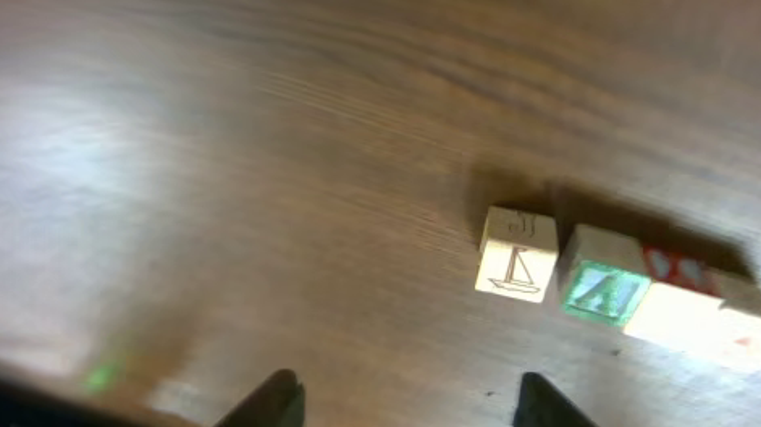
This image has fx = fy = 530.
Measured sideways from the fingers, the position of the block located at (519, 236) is 1.9 in to the right.
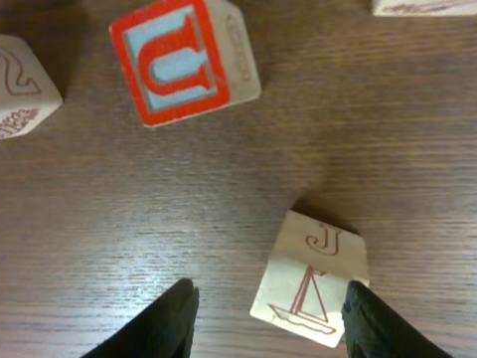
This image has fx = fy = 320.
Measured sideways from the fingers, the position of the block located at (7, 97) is 3.7 in to the left.
